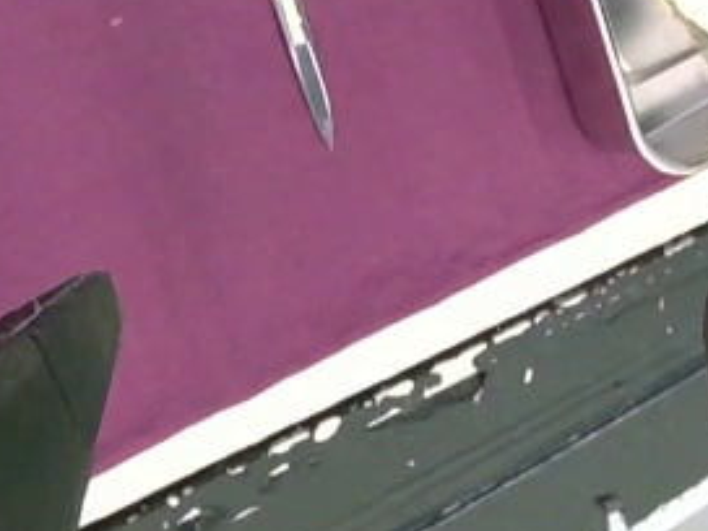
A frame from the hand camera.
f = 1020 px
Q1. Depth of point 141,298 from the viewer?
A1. Point 141,298 sits about 37 centimetres away.

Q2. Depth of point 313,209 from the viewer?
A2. Estimated at 39 centimetres.

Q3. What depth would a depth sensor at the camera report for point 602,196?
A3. 45 centimetres from the camera.

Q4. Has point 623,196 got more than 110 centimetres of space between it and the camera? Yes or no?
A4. No.

